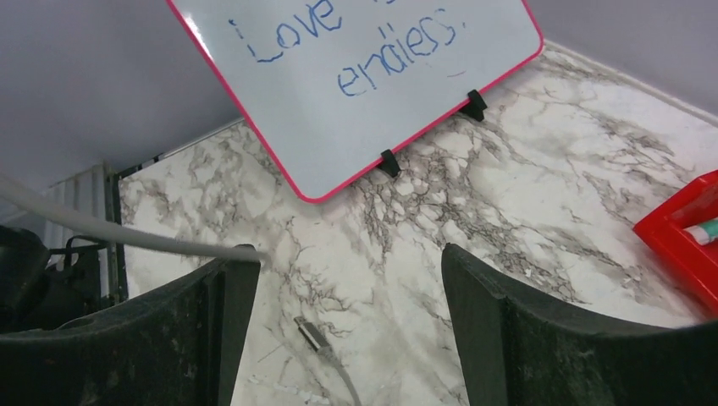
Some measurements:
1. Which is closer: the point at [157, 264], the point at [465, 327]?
The point at [465, 327]
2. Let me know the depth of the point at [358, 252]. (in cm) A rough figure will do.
42 centimeters
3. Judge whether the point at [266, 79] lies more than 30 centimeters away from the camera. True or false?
True
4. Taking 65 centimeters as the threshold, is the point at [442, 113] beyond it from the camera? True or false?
False
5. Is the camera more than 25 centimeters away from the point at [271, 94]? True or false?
True
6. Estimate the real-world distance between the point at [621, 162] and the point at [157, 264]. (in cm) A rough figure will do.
58 centimeters
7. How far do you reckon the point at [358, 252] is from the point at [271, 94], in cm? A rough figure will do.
21 centimeters
